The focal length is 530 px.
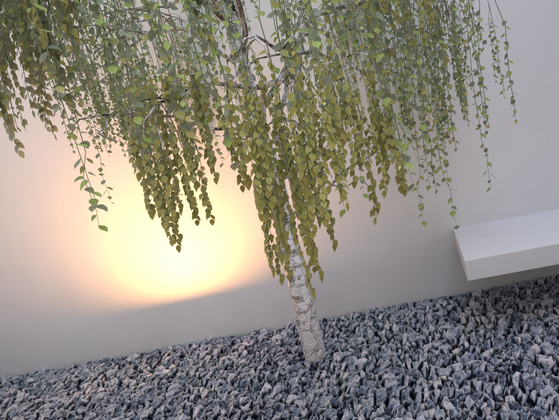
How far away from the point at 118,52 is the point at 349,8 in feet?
2.74

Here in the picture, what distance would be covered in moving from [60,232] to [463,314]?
244 centimetres

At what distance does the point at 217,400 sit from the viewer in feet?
8.62

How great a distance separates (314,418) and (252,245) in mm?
1340

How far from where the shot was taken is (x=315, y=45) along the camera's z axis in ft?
4.77

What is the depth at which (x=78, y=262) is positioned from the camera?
3.60 m

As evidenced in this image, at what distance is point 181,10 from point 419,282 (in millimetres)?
2044

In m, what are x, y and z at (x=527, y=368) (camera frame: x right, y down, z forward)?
(1.04, 0.67, 2.05)

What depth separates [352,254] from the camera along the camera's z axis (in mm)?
3195

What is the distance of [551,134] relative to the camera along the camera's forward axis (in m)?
2.79

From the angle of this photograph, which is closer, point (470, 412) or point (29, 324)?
point (470, 412)

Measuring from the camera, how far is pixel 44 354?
149 inches

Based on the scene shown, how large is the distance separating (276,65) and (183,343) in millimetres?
1796

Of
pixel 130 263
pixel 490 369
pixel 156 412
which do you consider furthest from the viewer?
pixel 130 263

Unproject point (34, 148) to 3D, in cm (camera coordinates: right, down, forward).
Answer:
(-136, -34, 351)

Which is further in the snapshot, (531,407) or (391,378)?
(391,378)

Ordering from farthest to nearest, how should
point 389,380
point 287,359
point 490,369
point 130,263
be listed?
1. point 130,263
2. point 287,359
3. point 389,380
4. point 490,369

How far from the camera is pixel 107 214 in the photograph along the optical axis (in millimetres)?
3492

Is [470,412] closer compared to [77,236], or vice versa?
[470,412]

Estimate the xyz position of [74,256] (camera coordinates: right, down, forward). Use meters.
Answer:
(-1.19, 0.29, 3.59)

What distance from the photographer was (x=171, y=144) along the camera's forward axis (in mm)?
1811

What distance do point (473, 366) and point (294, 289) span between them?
3.18ft

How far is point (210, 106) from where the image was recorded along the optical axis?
316 centimetres
